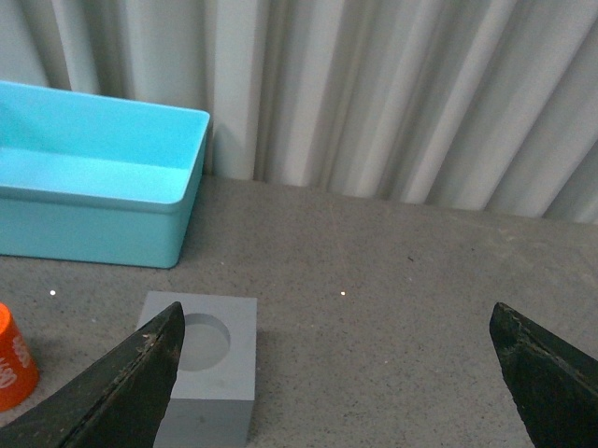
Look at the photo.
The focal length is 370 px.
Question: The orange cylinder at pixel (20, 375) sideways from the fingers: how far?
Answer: left by 0.217 meters

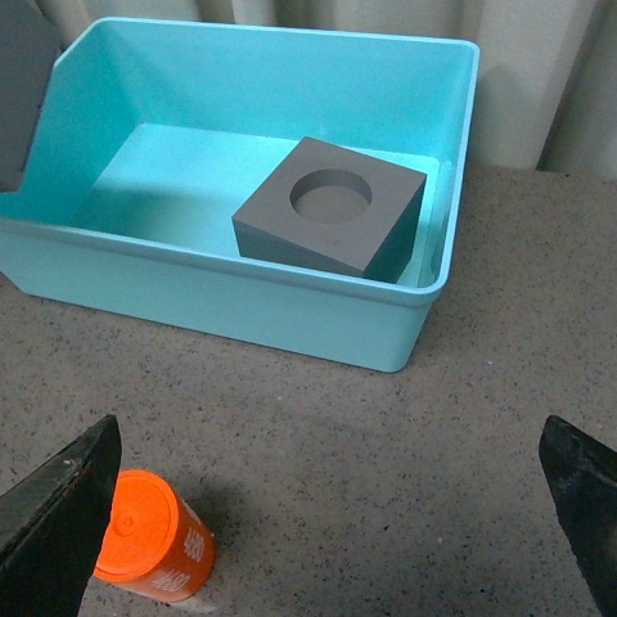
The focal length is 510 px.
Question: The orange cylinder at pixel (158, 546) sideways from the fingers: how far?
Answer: left by 0.057 meters

